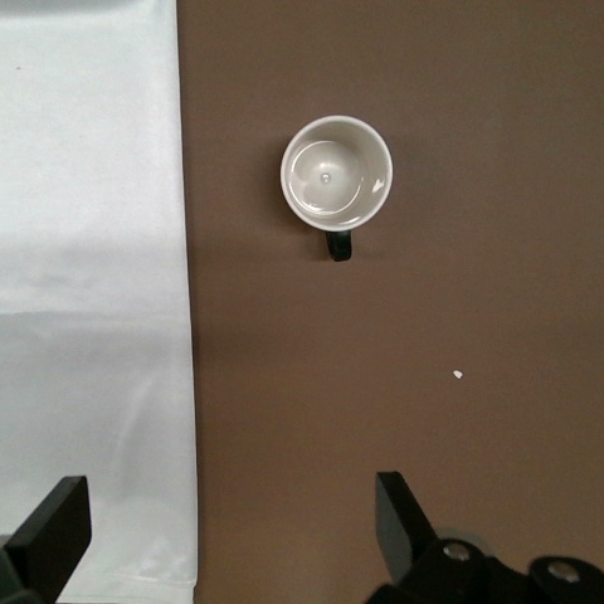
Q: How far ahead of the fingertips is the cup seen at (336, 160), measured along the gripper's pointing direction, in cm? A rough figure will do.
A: about 34cm
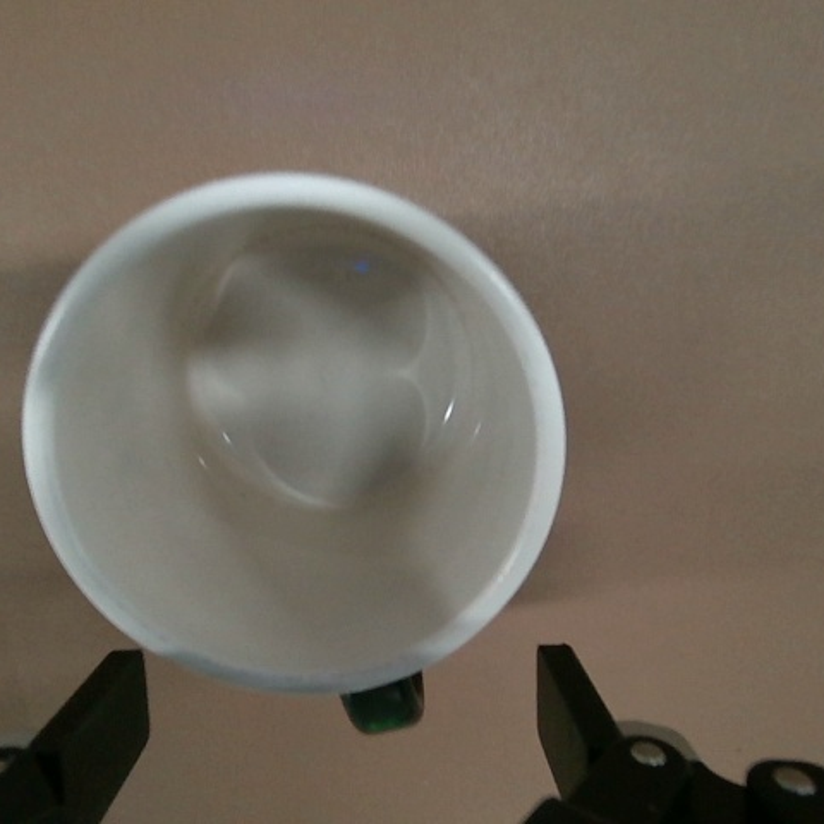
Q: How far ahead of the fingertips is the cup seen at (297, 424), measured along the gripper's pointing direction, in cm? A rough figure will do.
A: about 5cm
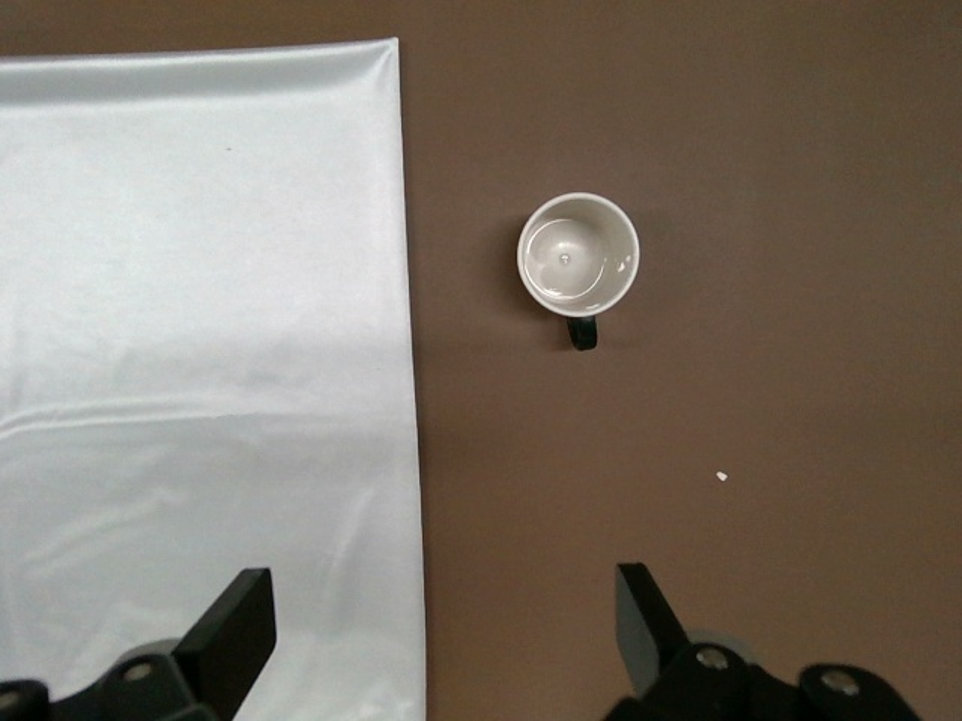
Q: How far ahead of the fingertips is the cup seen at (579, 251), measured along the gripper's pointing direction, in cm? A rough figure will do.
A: about 38cm
